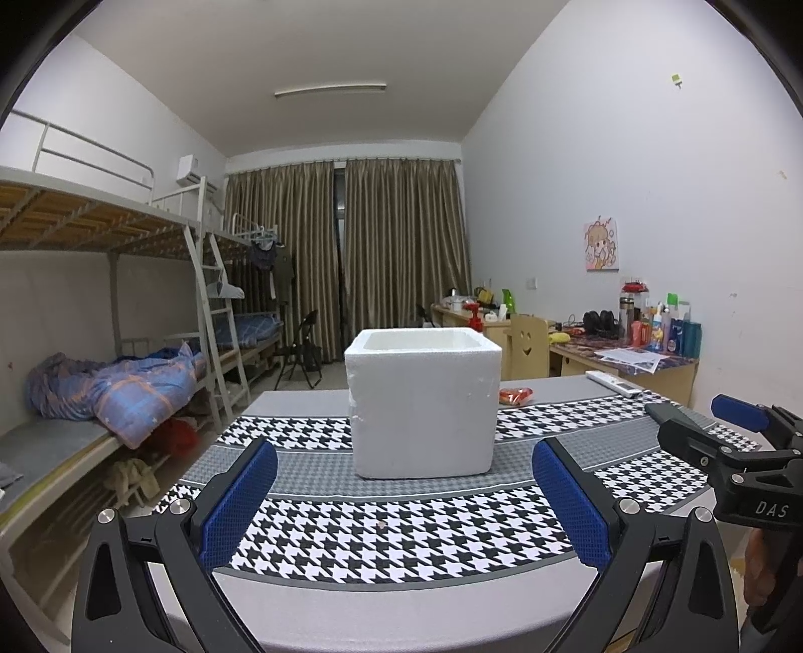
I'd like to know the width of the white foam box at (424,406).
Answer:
0.168 m
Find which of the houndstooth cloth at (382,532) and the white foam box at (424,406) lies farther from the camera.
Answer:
The white foam box
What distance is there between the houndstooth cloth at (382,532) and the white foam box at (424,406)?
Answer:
0.143 m
